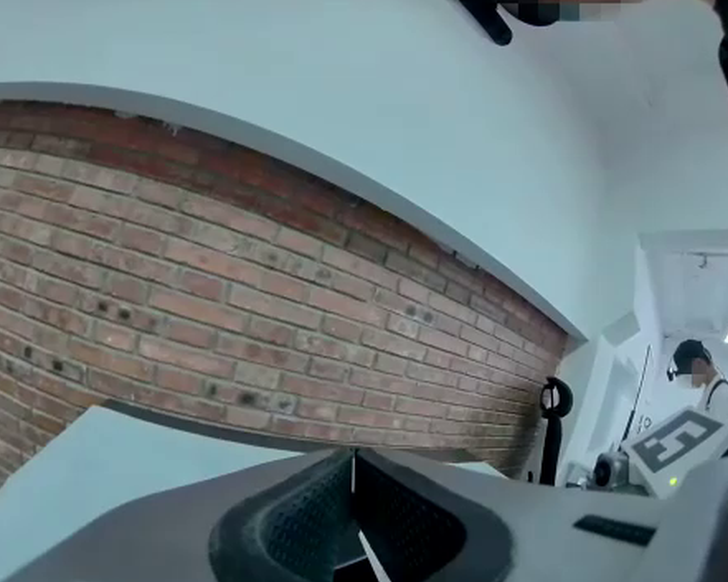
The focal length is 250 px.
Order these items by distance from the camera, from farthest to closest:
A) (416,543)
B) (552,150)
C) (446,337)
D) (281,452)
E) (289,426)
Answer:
(552,150), (446,337), (289,426), (281,452), (416,543)

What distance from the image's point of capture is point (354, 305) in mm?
660

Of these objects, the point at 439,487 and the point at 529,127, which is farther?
the point at 529,127

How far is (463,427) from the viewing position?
0.835 meters

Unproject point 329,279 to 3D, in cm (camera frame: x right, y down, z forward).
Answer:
(-8.8, -3.0, 63.3)

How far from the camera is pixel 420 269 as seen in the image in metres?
0.753

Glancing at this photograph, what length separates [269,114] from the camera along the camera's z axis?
44.6cm

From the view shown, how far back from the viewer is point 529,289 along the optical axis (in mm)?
818

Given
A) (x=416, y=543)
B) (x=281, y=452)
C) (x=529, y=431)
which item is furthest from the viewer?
(x=529, y=431)

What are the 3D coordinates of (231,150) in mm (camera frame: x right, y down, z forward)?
(-313, -350, 533)

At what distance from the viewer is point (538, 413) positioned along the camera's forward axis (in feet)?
3.593

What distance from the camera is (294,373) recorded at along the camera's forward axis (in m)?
0.587

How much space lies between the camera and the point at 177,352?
47.3 centimetres

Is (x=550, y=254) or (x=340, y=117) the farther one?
(x=550, y=254)

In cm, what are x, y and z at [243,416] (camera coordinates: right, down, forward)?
(-29.9, 30.6, 52.7)

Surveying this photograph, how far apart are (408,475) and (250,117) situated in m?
0.598

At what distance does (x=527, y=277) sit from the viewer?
0.788m

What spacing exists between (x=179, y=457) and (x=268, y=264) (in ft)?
1.496

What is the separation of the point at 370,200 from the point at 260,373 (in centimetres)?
51.3

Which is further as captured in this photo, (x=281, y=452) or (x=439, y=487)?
(x=281, y=452)

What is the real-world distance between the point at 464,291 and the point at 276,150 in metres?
0.698

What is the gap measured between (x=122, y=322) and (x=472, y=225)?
0.913 meters

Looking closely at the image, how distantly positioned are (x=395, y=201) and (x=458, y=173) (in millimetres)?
217
